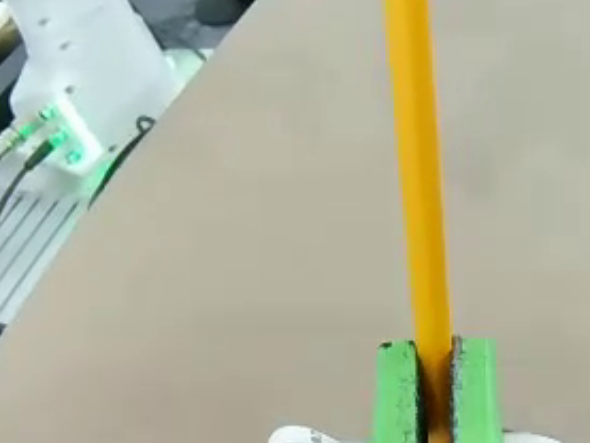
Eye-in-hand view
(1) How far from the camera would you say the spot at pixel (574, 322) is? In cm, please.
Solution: ~31.4 centimeters
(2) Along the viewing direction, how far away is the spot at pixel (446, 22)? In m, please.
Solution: ~0.510 meters
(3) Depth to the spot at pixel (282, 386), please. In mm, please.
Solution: ~344 millimeters
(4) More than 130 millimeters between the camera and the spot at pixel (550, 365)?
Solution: yes
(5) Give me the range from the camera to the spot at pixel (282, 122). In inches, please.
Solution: ~19.1 inches
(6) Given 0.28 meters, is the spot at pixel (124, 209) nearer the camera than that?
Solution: no
